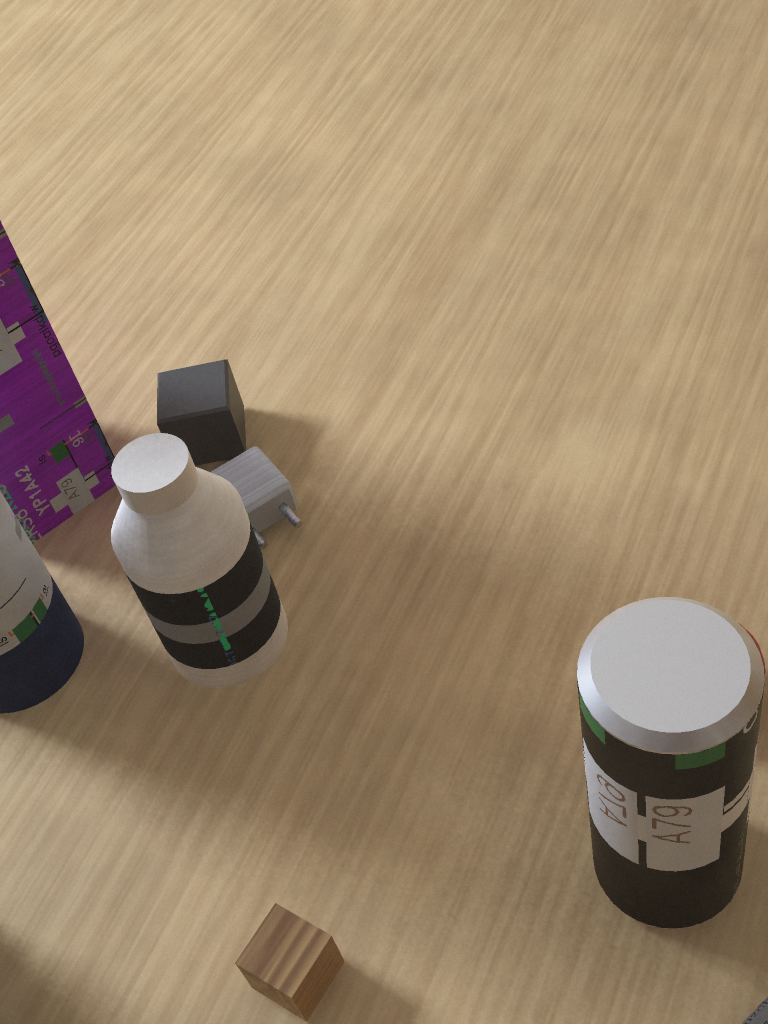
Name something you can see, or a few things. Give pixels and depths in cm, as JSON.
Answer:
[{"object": "bottle", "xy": [195, 564], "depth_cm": 48.7}, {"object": "cube", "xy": [290, 961], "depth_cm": 44.1}]

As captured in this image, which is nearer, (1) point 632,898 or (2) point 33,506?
(1) point 632,898

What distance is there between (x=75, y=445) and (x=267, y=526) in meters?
0.100

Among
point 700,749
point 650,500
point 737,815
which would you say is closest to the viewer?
point 700,749

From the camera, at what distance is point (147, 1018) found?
0.462m

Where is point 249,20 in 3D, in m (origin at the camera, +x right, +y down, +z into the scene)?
(-0.097, -0.353, 0.916)

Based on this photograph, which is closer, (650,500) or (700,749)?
(700,749)

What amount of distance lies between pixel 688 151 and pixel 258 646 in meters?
0.401

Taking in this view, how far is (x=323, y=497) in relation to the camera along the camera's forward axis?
61.0 cm

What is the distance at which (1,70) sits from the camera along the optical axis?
0.928 meters

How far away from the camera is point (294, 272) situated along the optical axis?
0.723 m

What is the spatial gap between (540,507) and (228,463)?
0.149m

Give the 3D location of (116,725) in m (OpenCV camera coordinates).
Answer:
(-0.115, 0.091, 0.545)

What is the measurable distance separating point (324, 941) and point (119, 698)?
0.161 m

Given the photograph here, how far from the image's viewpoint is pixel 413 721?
0.523 meters

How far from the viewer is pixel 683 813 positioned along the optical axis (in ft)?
1.245

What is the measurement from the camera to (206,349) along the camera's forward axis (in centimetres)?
69.3

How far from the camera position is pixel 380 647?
54.9 cm
